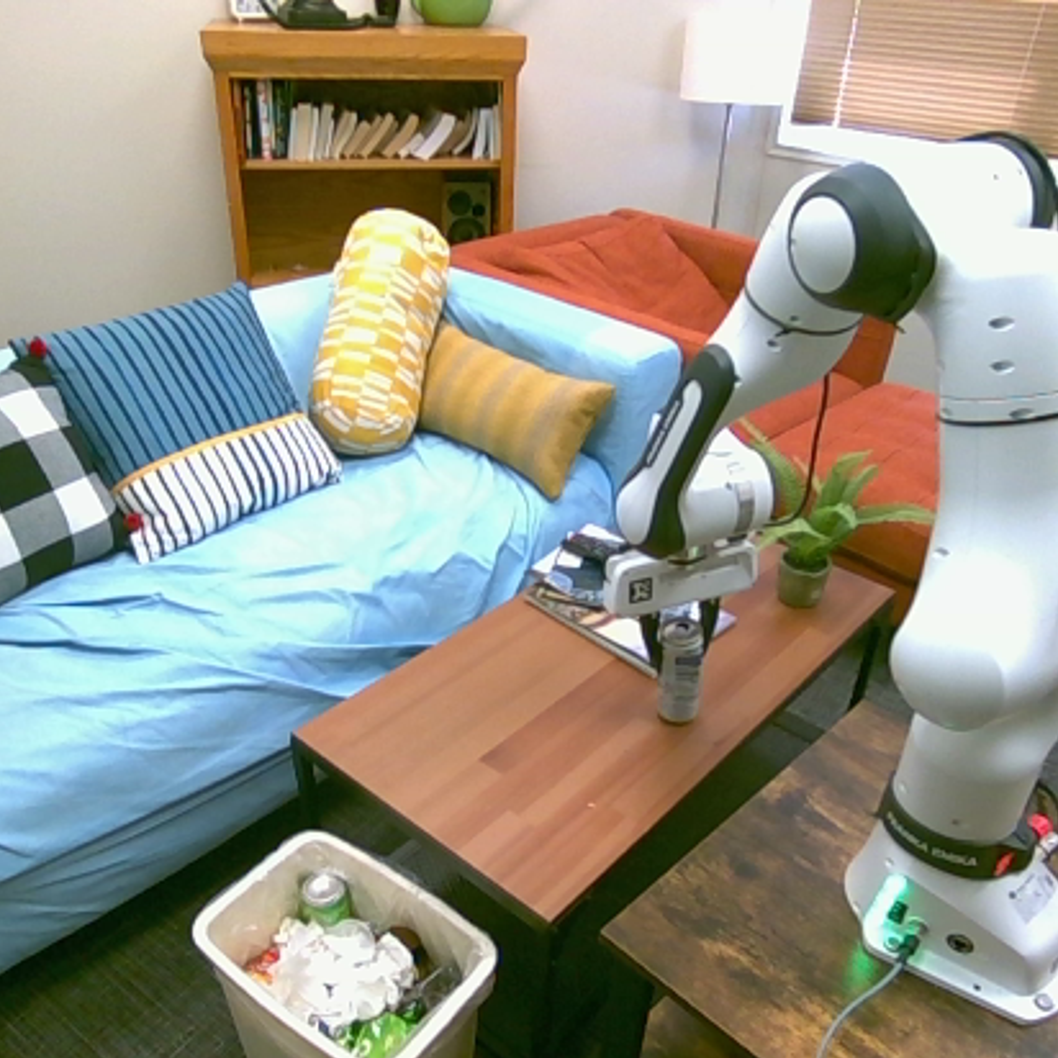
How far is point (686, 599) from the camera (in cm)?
126.6
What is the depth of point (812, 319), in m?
0.881
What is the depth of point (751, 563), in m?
1.269
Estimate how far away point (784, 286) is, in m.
0.874
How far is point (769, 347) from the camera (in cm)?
91.3
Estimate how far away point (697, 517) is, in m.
1.062
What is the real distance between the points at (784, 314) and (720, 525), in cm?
25.4
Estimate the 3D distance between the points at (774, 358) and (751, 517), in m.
0.219
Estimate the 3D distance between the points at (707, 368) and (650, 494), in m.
0.151
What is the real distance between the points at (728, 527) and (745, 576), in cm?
20.7
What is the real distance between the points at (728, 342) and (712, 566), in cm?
37.3
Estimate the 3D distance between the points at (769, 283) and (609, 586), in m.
0.446
